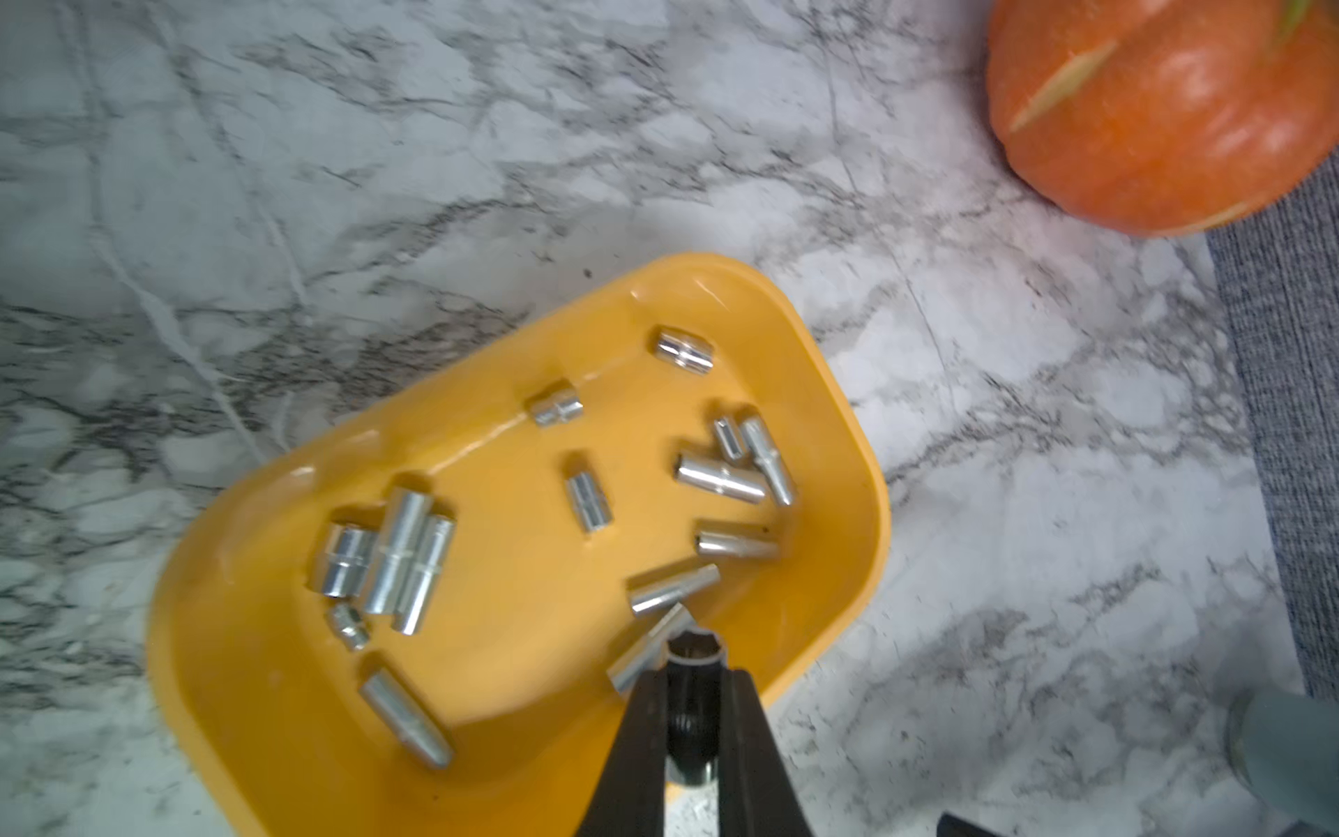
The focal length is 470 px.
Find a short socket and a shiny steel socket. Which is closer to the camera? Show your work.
Short socket: pixel (685, 350), depth ≈ 23.3 cm
Shiny steel socket: pixel (383, 692), depth ≈ 19.0 cm
Depths: 19.0 < 23.3
Answer: shiny steel socket
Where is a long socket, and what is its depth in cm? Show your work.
Position in the image: (667, 591)
Endpoints: (630, 603), (720, 574)
Size in the image = √((720 - 630)² + (603 - 574)²) = 95 px
Real size ≈ 4.7 cm
Distance from the camera = focal length × real size / size in the image = 470 × 4.7 / 95 = 23.3 cm
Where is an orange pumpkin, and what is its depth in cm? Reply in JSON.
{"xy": [1164, 109], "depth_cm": 24.6}
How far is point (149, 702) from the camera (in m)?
0.175
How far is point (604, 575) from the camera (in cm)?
22.5
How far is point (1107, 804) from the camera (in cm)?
30.9
